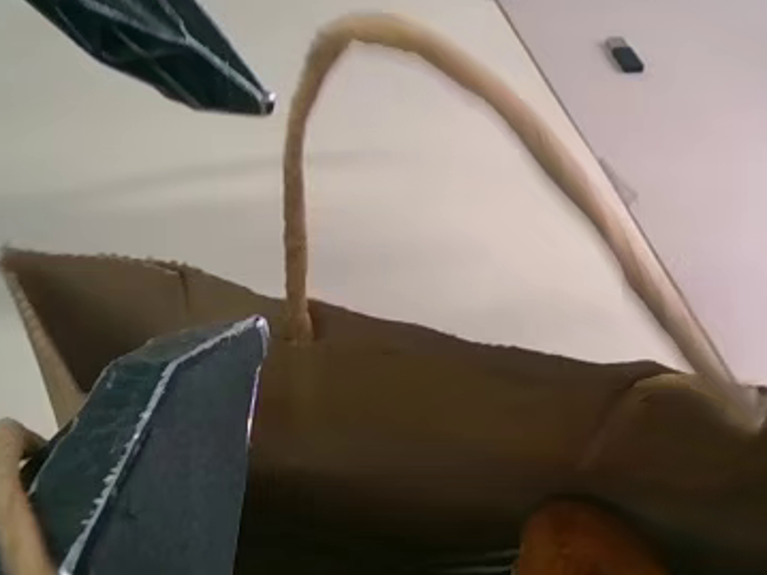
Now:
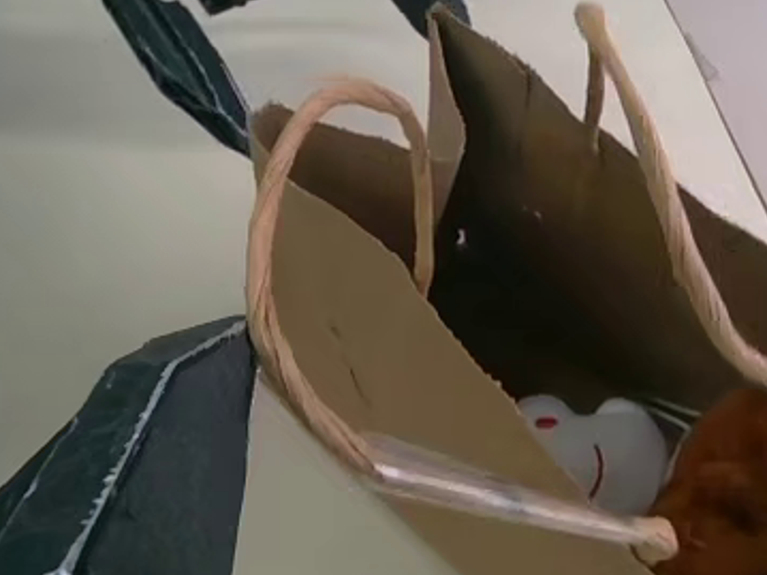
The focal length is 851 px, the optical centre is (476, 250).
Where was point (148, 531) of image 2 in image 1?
on the gripper
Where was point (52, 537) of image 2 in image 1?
on the gripper
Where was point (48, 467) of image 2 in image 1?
on the gripper
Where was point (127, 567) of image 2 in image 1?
on the gripper
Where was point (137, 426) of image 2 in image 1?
on the gripper
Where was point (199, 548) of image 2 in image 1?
on the gripper
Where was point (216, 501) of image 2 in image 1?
on the gripper
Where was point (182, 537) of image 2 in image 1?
on the gripper
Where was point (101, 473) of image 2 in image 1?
on the gripper
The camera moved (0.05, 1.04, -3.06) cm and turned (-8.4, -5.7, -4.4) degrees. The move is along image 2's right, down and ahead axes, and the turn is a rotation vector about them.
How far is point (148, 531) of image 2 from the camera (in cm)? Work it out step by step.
Match in image 1: it moves with the camera, so can't triangulate
Estimated depth ~ 6.7 cm
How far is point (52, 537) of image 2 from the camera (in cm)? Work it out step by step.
Match in image 1: it moves with the camera, so can't triangulate
Estimated depth ~ 5.9 cm
